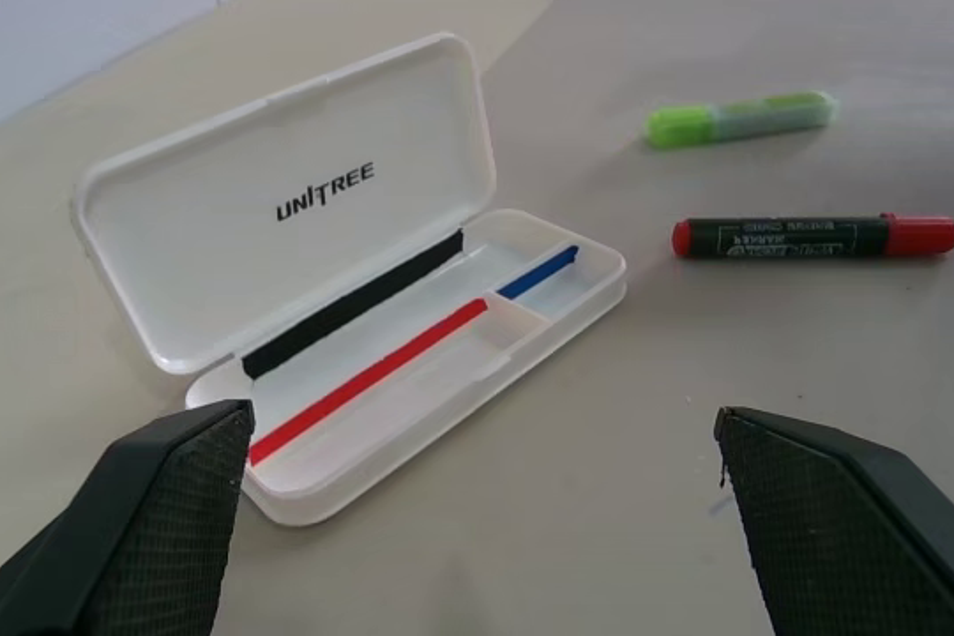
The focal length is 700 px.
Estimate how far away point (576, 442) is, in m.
0.246
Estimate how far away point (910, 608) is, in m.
0.063
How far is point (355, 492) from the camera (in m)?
0.232
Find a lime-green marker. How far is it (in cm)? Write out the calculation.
Pixel: (741, 117)
Edge pixels: (644, 131), (834, 110)
Size in pixels = sqrt((834 - 644)^2 + (131 - 110)^2) = 191 px
Actual size: about 10.8 cm
Depth = focal length * actual size / size in pixels = 700 * 10.8 / 191 = 39.6 cm
